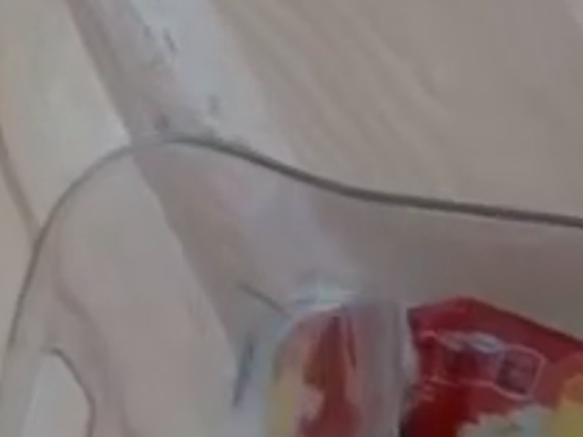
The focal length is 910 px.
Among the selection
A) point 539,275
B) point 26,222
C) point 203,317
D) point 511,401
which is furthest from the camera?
point 26,222

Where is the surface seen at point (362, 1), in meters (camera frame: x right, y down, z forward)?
(0.023, -0.069, 0.302)

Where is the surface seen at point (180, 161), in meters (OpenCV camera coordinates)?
(-0.037, -0.018, 0.302)

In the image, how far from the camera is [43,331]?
0.301 meters

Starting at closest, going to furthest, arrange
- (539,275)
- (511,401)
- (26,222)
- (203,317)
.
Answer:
1. (511,401)
2. (539,275)
3. (203,317)
4. (26,222)

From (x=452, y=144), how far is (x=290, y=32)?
0.067 metres

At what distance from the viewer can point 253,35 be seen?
30.9cm

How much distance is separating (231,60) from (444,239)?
97 millimetres

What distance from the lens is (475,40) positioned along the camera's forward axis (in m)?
0.289

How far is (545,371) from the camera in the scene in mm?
215

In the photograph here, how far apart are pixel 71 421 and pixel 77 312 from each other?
0.119 feet

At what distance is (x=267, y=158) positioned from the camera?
296mm

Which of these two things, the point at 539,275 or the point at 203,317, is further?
the point at 203,317

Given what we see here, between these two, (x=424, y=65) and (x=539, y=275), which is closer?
(x=539, y=275)

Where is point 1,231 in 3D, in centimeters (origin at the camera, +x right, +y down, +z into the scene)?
(-10.1, 0.5, 31.5)

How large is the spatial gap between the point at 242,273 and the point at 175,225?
29 millimetres

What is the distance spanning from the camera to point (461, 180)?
0.279 metres

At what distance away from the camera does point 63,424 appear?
291 millimetres

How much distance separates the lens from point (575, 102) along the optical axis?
10.88 inches

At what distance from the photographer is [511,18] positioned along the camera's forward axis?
0.288 meters

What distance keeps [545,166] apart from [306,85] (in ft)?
0.262

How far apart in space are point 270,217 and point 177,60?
6.8cm
